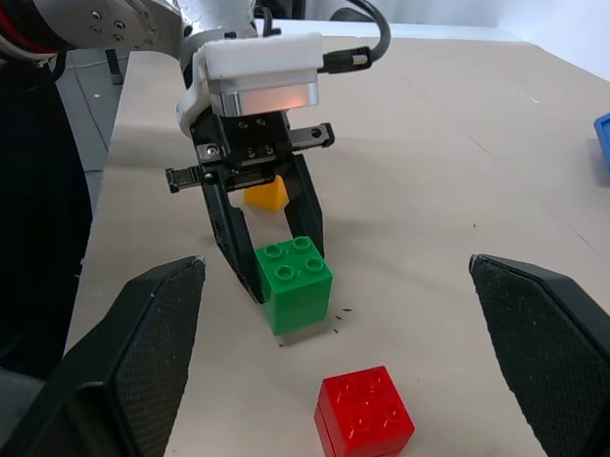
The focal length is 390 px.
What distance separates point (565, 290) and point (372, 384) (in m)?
0.11

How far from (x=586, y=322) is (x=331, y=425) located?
4.74 inches

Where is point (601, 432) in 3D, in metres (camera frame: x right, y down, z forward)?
(0.046, 0.032, 0.061)

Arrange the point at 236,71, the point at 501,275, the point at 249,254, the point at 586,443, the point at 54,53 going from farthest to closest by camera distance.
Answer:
the point at 54,53 → the point at 249,254 → the point at 236,71 → the point at 501,275 → the point at 586,443

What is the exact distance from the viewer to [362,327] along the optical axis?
0.22 metres

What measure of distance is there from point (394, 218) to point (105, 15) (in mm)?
230

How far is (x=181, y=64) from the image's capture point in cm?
22.5

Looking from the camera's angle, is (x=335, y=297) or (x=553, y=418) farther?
(x=335, y=297)

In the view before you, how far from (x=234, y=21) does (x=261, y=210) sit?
130mm

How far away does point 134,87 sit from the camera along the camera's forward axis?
1.463ft

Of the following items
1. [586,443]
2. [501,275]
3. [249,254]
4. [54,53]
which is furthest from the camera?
[54,53]

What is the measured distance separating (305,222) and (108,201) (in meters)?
0.17

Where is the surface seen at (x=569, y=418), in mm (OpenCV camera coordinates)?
(45, 32, 66)

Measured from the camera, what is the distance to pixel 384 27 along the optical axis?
0.20 m

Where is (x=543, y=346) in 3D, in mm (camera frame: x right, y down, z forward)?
(44, 22, 72)

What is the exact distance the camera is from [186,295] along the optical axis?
0.283ft

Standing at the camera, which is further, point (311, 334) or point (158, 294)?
point (311, 334)

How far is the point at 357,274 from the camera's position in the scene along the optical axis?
254 millimetres

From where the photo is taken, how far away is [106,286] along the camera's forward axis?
9.14 inches

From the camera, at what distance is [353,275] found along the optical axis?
253 mm

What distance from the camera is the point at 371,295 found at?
9.54 inches

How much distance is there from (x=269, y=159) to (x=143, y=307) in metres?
0.15
